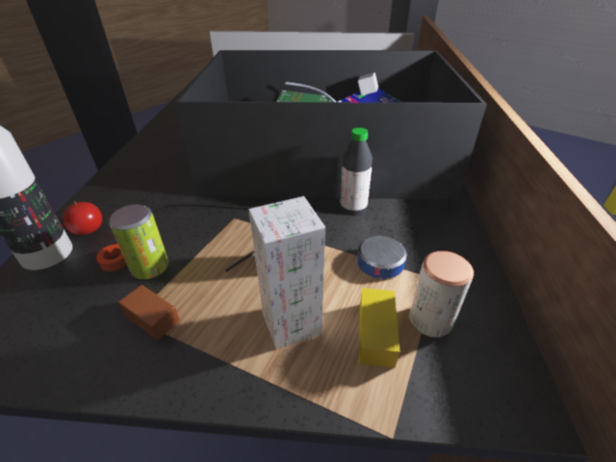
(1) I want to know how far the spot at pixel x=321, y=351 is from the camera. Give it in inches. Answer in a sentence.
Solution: The estimated depth of the spot at pixel x=321, y=351 from the camera is 21.2 inches.
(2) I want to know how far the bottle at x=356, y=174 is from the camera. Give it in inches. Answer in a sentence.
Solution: The estimated depth of the bottle at x=356, y=174 from the camera is 28.7 inches.
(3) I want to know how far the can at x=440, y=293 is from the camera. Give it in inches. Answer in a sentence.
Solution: The estimated depth of the can at x=440, y=293 from the camera is 19.4 inches.
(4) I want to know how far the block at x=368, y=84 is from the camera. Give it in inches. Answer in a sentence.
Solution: The estimated depth of the block at x=368, y=84 from the camera is 38.9 inches.
